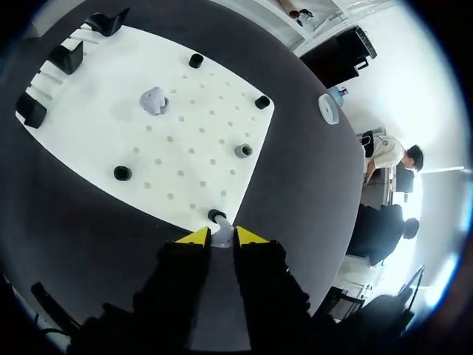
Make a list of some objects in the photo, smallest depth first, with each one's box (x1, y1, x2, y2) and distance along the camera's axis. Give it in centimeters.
- white pegboard: [25, 27, 274, 231]; 12.3 cm
- white round lid: [319, 93, 339, 125]; 24.2 cm
- blue water bottle: [327, 86, 348, 107]; 109.0 cm

